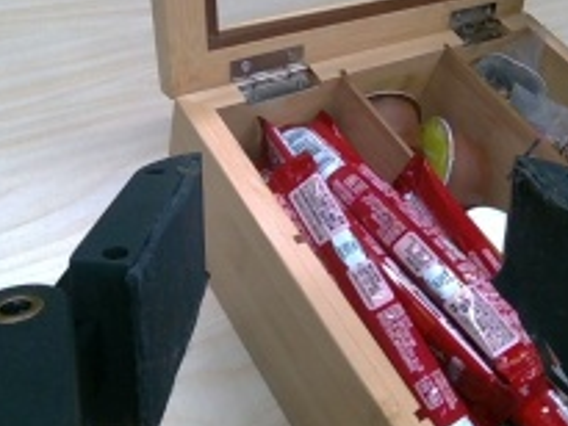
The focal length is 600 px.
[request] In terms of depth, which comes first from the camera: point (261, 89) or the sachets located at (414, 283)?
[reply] the sachets located at (414, 283)
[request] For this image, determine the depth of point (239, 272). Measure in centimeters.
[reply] 24.5 centimeters
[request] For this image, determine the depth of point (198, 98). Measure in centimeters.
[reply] 24.5 centimeters
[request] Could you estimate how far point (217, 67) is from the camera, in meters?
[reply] 0.250 meters
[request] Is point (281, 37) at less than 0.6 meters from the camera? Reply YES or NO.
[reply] YES
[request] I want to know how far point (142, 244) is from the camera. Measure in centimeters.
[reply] 7.5 centimeters
